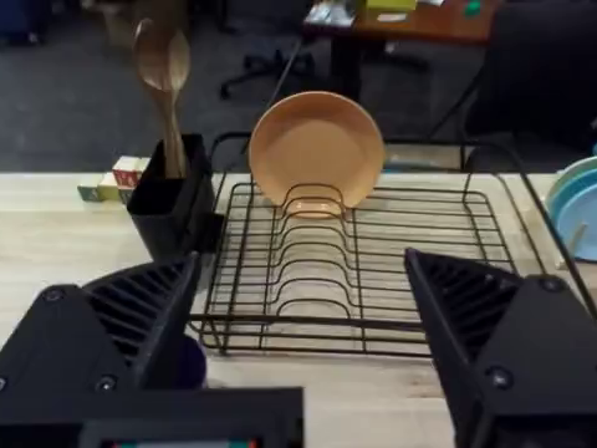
distance camera the spot at pixel (x=448, y=47)
Reply in plain English.
Answer:
The spot at pixel (x=448, y=47) has a depth from the camera of 10.2ft.
distance camera the spot at pixel (x=567, y=202)
Reply in plain English.
Answer:
The spot at pixel (x=567, y=202) has a depth from the camera of 1.8ft.
distance camera the dark cup at (x=189, y=361)
Reply in plain English.
Answer:
The dark cup at (x=189, y=361) has a depth from the camera of 1.3ft.
distance camera the rack at (x=360, y=269)
Reply in plain English.
Answer:
The rack at (x=360, y=269) has a depth from the camera of 1.9ft.
distance camera the spot at pixel (x=90, y=95)
Reply in plain English.
Answer:
The spot at pixel (x=90, y=95) has a depth from the camera of 8.9ft.
distance camera the orange plate at (x=316, y=148)
Reply in plain English.
Answer:
The orange plate at (x=316, y=148) has a depth from the camera of 2.0ft.
